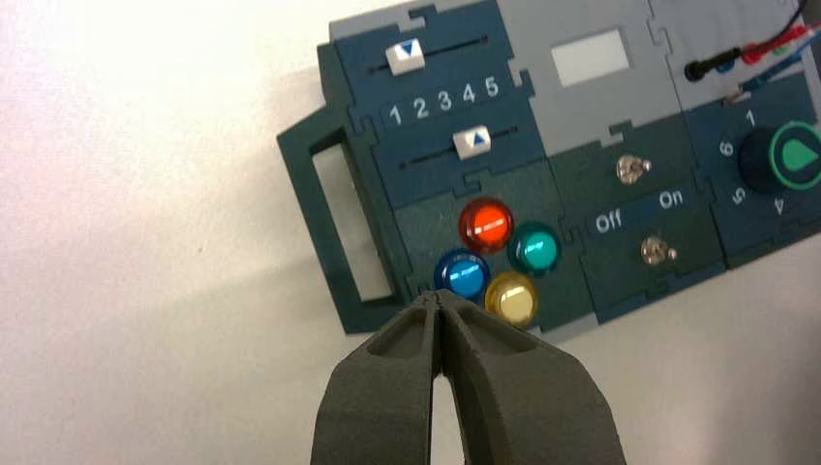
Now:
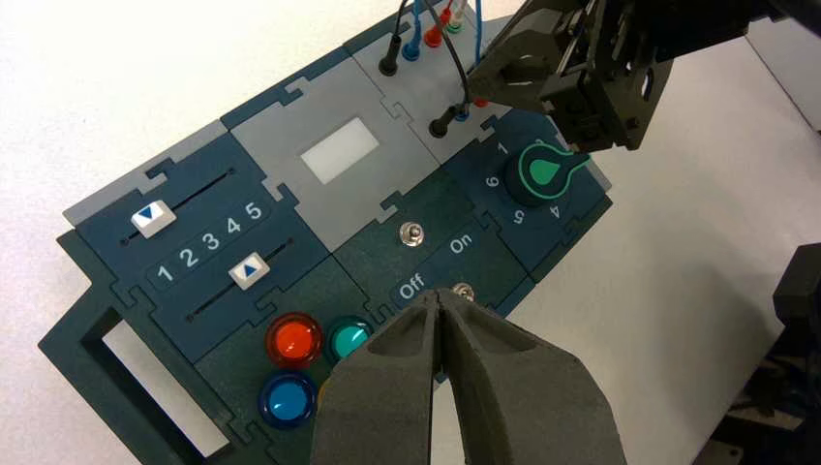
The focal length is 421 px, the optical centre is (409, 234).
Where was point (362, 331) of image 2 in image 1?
[553, 243]
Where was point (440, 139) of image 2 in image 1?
[692, 84]
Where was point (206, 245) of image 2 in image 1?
[439, 102]
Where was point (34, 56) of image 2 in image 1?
out of view
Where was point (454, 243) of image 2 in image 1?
[664, 195]
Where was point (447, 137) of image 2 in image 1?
[700, 84]
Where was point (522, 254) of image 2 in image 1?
[727, 235]
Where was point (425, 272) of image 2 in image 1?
[626, 212]
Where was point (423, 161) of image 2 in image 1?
[666, 100]
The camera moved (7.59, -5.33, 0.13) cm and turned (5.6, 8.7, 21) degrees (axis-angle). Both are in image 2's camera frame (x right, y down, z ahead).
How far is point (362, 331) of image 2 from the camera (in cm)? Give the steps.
Match in image 1: (553, 243)
Lens distortion: small
Corrected for the turn = (553, 243) rotated by (-5.6, -8.7, -21) degrees = (487, 243)
Shift in x = 487 - 362 = 125 px
Pixels from centre = 487 - 409 = 78 px
Depth = (focal length · move right - pixels from centre · move ahead) / shift = (421 · 7.59 - 78 · 0.13) / 125 = (3195.39 - 10.14) / 125 = 3185.25 / 125 = 25.5 cm
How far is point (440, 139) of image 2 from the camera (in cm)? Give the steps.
Match in image 1: (692, 84)
Lens distortion: small
Corrected for the turn = (692, 84) rotated by (-5.6, -8.7, -21) degrees = (545, 67)
Shift in x = 545 - 440 = 105 px
Pixels from centre = 545 - 409 = 136 px
Depth = (focal length · move right - pixels from centre · move ahead) / shift = (421 · 7.59 - 136 · 0.13) / 105 = (3195.39 - 17.68) / 105 = 3177.71 / 105 = 30.3 cm
